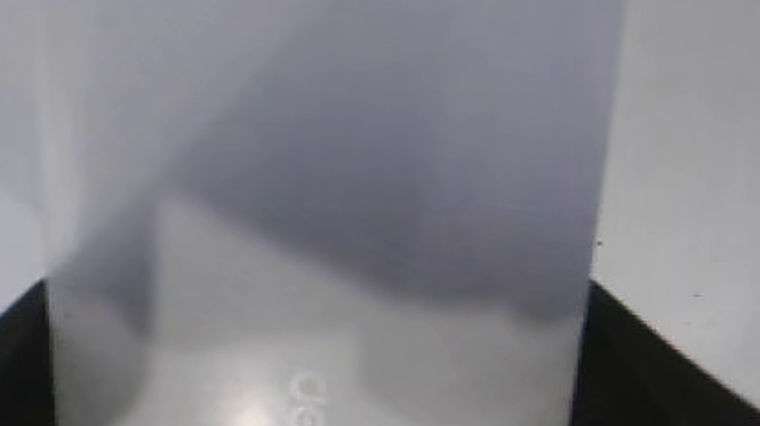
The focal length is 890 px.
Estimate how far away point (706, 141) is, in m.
0.194
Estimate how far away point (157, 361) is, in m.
0.106
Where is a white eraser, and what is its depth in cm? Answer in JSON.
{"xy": [321, 195], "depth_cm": 10.0}
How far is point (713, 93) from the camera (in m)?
0.190
